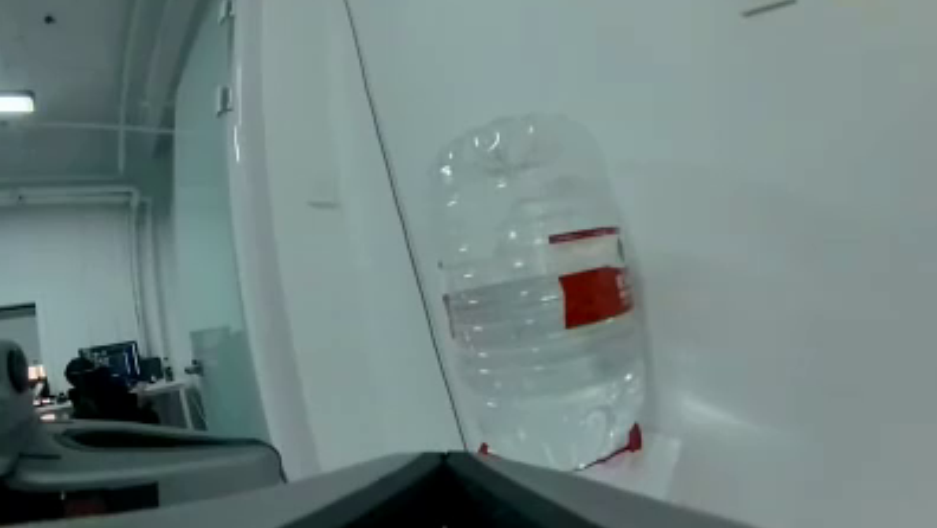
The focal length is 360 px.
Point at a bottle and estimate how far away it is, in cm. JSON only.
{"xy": [547, 342], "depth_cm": 37.6}
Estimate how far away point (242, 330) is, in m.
0.83
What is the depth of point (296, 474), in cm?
77.7
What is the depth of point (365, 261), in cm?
93.8
